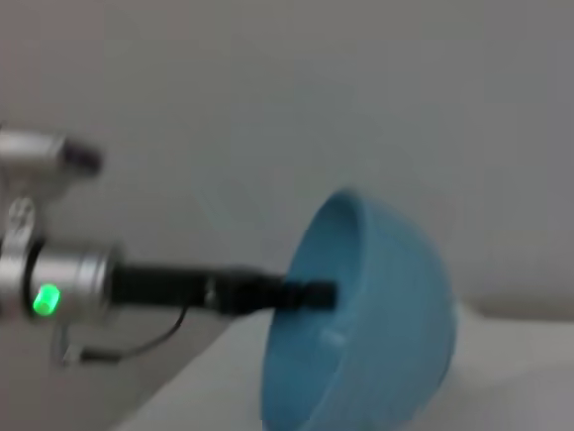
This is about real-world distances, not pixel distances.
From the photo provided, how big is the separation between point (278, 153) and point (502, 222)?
240mm

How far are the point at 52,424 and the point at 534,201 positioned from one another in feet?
2.885

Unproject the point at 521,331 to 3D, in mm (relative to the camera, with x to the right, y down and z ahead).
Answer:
(202, 100, 518)

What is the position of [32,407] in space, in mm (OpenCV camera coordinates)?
(-419, 317, 1007)

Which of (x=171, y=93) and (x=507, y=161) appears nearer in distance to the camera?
(x=507, y=161)

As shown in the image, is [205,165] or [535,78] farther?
[205,165]

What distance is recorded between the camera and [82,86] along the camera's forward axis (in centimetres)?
77.2

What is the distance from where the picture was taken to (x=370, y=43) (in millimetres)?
467

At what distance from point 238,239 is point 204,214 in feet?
0.181

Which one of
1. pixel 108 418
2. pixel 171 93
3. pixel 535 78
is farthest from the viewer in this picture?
pixel 108 418

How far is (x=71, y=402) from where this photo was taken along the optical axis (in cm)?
99.0

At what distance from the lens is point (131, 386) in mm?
977

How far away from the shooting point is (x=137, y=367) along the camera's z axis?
37.99 inches

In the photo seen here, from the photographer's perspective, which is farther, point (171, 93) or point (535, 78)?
point (171, 93)

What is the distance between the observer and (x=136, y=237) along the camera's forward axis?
2.968ft

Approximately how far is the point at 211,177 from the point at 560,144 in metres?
0.419

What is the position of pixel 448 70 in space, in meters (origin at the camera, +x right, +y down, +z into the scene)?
(0.119, -0.106, 0.440)

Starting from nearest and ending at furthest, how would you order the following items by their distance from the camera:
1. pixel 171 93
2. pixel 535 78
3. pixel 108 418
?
pixel 535 78
pixel 171 93
pixel 108 418

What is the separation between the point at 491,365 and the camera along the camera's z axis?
19.75 inches

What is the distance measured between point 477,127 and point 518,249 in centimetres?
12.0

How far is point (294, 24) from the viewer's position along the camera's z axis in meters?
0.502

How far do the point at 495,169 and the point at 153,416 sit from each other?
20.78 inches

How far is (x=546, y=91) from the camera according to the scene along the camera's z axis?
1.334 feet
